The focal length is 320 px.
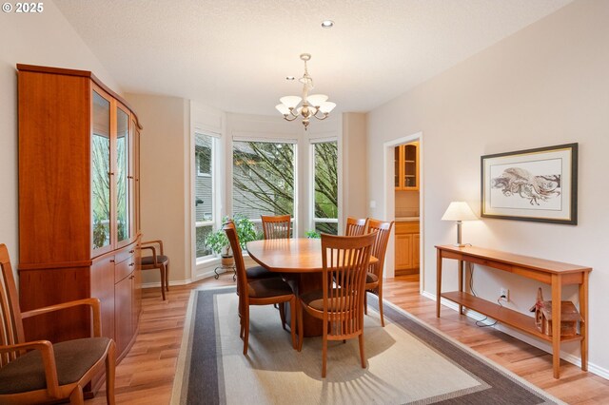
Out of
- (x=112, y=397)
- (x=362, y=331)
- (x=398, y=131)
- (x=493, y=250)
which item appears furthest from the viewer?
(x=398, y=131)

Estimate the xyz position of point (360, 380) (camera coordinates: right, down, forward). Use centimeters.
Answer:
(39, 124, 221)

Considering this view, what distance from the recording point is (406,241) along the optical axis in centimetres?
519

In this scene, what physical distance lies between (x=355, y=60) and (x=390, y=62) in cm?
40

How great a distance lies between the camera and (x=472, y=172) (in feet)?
11.1

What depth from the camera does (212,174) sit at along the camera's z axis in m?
5.35

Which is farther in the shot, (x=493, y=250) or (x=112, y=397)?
(x=493, y=250)

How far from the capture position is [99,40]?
9.68 feet

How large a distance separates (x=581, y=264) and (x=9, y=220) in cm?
385

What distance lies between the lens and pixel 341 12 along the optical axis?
251cm

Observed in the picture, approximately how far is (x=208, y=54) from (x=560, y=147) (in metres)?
3.26

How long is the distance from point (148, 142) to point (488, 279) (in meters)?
4.56

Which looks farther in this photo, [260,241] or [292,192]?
[292,192]

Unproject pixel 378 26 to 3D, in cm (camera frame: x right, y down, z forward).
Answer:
(63, -150, 270)

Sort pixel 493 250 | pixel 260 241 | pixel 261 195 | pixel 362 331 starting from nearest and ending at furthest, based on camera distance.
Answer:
pixel 362 331 → pixel 493 250 → pixel 260 241 → pixel 261 195

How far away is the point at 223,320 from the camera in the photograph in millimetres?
3299

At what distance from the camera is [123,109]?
267 cm

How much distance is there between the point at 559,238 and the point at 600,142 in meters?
0.76

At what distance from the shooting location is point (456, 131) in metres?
3.57

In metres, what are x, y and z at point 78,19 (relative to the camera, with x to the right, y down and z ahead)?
(-1.85, -1.50, 2.61)

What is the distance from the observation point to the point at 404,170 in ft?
17.4

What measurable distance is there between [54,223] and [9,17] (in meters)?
1.26

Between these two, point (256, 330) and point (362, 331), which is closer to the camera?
point (362, 331)
